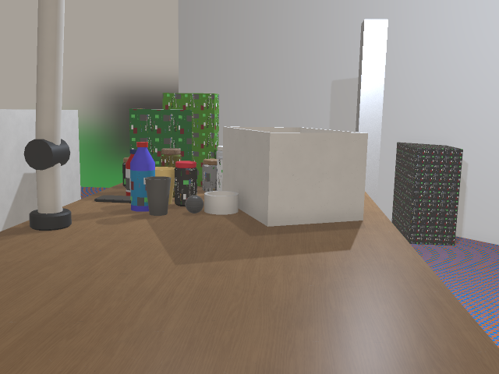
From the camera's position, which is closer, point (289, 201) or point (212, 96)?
point (289, 201)

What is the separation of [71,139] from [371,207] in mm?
1226

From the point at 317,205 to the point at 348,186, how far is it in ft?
0.30

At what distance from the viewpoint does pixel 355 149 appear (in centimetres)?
118.9

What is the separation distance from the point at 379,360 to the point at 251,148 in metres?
0.77

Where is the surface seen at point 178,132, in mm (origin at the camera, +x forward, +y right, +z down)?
(1549, -228, -175)

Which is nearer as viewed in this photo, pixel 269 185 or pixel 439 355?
pixel 439 355

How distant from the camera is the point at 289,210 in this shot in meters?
1.16

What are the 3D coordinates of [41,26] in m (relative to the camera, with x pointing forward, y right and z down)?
(1.008, -0.432, -0.335)

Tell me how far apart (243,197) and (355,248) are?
410mm

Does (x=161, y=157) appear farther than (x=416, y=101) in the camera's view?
No

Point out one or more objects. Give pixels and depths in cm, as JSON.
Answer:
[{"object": "jar", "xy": [185, 181], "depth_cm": 134.0}]

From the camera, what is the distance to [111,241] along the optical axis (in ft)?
3.25

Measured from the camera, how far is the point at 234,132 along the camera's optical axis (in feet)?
4.46

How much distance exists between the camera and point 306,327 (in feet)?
2.00

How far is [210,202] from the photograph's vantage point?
1.26m

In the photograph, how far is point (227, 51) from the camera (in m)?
6.01

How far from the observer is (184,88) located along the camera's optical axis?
6724mm
